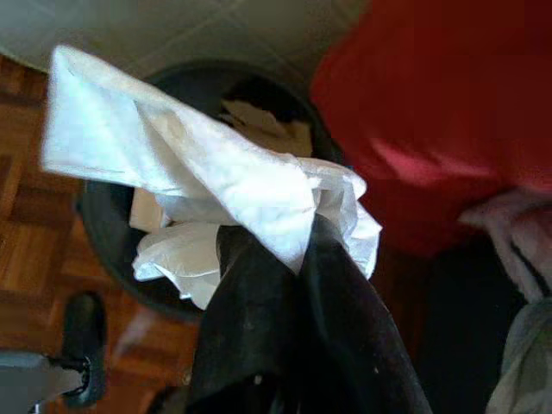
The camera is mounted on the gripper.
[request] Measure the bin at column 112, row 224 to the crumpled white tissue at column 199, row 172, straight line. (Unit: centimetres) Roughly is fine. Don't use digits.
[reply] thirty-seven centimetres
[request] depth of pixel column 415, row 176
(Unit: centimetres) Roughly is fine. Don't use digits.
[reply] twenty-nine centimetres
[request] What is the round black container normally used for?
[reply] It looks like a bin, which is normally used for holding rubbish.
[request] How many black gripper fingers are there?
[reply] There are two black gripper fingers.
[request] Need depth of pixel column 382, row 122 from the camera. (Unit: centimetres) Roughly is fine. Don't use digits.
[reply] twenty-four centimetres
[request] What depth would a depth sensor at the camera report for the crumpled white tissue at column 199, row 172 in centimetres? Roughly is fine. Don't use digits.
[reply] six centimetres
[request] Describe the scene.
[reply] A black gripper holds a crumpled white piece of tissue or cloth over a round dark container with pieces of cardboard-like material in it. The container stands on a brown wooden parquet floor beside a pale tiled surface. Red fabric fills the upper right, and part of a chair or similar base with a black caster is at the lower left.
